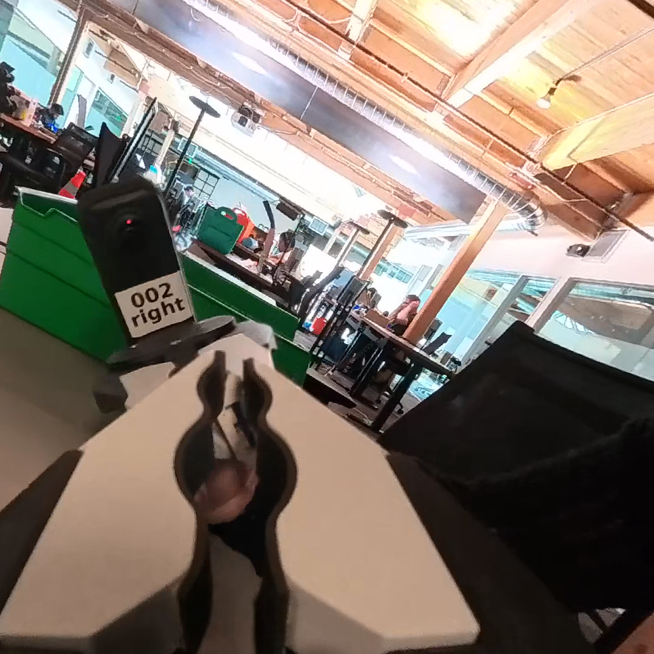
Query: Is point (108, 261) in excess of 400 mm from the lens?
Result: No
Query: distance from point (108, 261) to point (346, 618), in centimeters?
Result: Straight-line distance, point (108, 261) to point (346, 618): 23.8 cm.
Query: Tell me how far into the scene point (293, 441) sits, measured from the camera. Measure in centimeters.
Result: Point (293, 441) is at a depth of 9.7 cm.
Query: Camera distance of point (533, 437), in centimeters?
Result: Point (533, 437) is at a depth of 89.1 cm.
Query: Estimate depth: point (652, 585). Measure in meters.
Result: Point (652, 585) lies at roughly 0.320 m from the camera.
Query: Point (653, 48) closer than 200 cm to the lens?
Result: No
